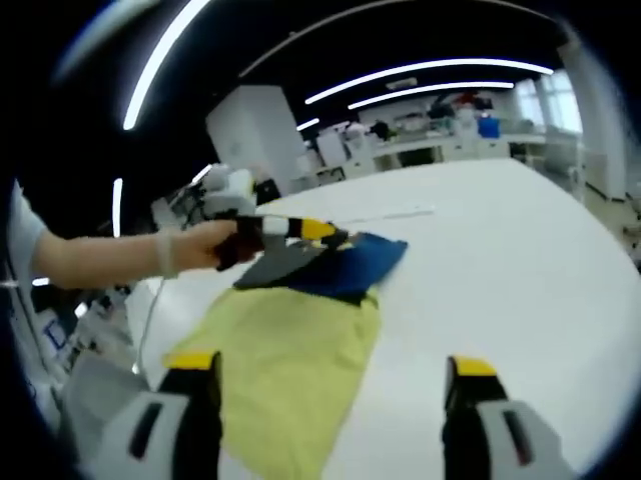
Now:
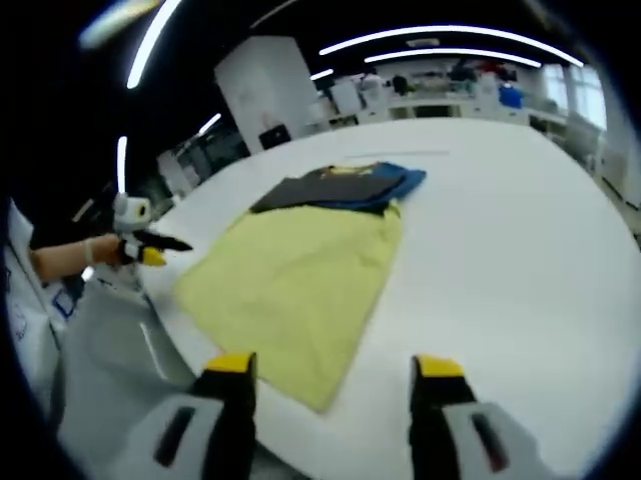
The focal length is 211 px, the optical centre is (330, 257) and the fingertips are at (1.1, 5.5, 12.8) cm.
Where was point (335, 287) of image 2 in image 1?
[311, 389]
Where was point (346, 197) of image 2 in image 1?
[324, 282]
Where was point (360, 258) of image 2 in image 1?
[336, 357]
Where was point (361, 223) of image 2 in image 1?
[338, 314]
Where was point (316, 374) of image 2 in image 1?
[296, 470]
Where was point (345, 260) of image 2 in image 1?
[321, 359]
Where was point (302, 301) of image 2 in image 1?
[282, 401]
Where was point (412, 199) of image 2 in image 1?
[391, 279]
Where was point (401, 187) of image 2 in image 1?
[380, 267]
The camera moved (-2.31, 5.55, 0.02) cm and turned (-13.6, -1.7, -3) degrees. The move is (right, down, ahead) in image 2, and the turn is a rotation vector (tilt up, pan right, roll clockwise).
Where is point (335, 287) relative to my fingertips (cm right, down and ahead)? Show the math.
Same point in image 1: (311, 389)
Lens distortion: too large to triangulate
Depth by eye ≈ 20.6 cm
Right of the camera = (x - centre x) · depth / focal length = (335 - 330) · 20.6 / 211 = 0.5 cm
Down from the camera = (y - centre y) · depth / focal length = (287 - 257) · 20.6 / 211 = 2.9 cm
From the fingertips = (right, down, depth) - fingertips = (0.5, 2.9, 20.6) - (1.1, 5.5, 12.8) = (-0.6, -2.6, 7.8) cm
Between the fingers? no
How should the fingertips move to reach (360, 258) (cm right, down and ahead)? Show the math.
Same point in image 1: (336, 357)
Lens distortion: too large to triangulate
Depth by eye ≈ 22.3 cm
Right of the camera = (x - centre x) · depth / focal length = (360 - 330) · 22.3 / 211 = 3.2 cm
Down from the camera = (y - centre y) · depth / focal length = (258 - 257) · 22.3 / 211 = 0.1 cm
From the fingertips = (right, down, depth) - fingertips = (3.2, 0.1, 22.3) - (1.1, 5.5, 12.8) = (2.1, -5.4, 9.5) cm
Between the fingers? no
